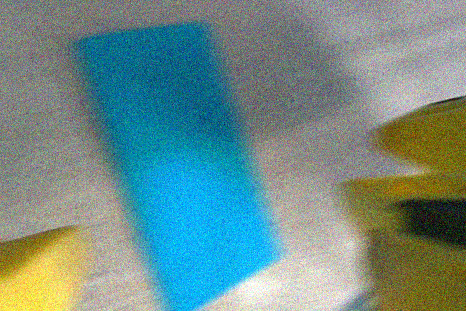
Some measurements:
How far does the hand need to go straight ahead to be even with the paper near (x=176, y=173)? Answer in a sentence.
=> Counting only the direction the gripper points, the paper near (x=176, y=173) is ahead of the jaw tips by 109mm.
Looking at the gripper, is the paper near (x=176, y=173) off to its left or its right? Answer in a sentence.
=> The side of the gripper that the paper near (x=176, y=173) is on is the left.
